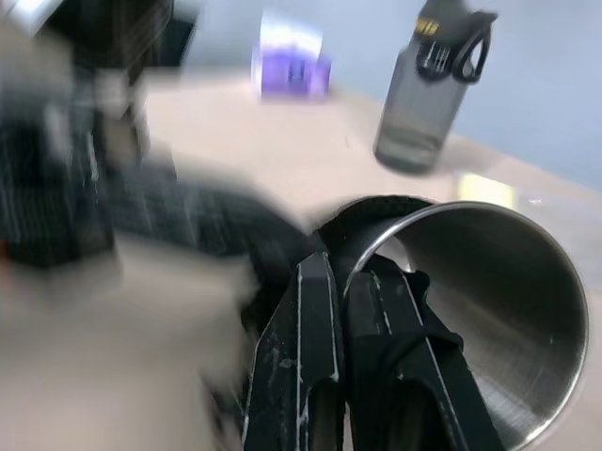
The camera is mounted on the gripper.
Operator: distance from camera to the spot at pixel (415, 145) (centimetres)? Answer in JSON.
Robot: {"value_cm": 43.5}
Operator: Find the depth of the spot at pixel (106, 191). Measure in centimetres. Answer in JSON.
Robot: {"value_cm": 9.8}
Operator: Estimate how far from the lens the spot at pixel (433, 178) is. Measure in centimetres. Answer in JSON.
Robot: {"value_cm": 45.6}
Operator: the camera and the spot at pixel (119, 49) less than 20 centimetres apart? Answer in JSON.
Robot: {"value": true}
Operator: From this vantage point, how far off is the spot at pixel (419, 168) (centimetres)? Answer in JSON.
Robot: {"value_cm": 44.3}
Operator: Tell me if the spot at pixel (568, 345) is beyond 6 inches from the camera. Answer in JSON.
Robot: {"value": false}
